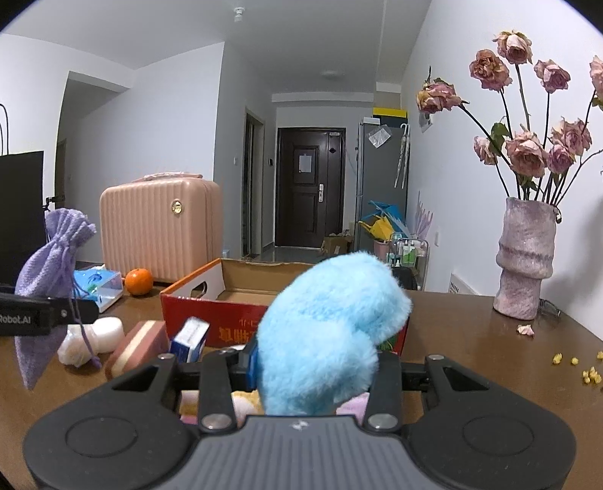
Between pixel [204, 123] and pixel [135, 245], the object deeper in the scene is pixel [204, 123].
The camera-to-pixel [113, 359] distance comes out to 19.1 cm.
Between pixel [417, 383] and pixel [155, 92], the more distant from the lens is pixel [155, 92].
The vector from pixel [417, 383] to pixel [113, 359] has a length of 23.7 cm.
